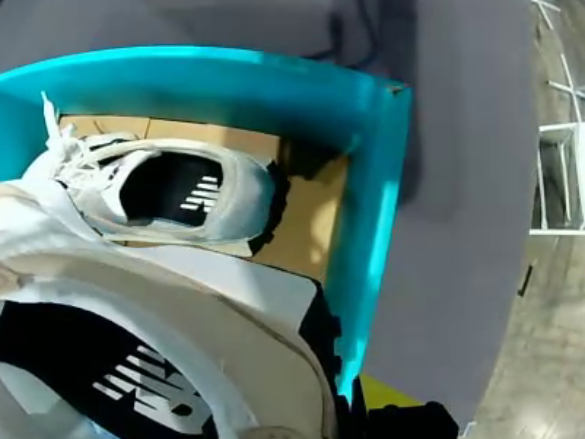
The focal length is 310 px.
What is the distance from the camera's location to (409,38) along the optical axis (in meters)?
0.299

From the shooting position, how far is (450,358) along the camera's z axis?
296 mm

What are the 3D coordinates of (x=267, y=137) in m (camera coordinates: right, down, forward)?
(-0.025, -0.079, 0.291)

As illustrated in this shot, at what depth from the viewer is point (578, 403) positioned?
3.491ft

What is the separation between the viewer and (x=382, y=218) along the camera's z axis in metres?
0.155

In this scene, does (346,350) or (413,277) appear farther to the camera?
(413,277)

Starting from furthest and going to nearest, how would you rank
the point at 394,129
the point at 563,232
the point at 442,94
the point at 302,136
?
the point at 563,232 → the point at 442,94 → the point at 302,136 → the point at 394,129

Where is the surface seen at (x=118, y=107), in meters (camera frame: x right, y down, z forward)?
(-0.177, -0.117, 0.263)

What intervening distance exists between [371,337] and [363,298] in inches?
6.65

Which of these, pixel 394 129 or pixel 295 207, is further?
pixel 295 207

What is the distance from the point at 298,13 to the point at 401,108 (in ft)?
0.772

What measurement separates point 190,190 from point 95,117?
17.9 centimetres

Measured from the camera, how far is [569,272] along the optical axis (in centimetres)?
107.2

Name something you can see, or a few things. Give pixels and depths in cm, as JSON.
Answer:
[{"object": "box", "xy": [371, 238], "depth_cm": 16.2}, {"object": "held shoe", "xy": [183, 191], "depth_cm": 25.0}]

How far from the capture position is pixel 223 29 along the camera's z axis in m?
0.299

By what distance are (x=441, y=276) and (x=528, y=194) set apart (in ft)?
0.533

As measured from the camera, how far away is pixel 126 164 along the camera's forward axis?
186 millimetres

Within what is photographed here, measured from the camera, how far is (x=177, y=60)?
16.2cm
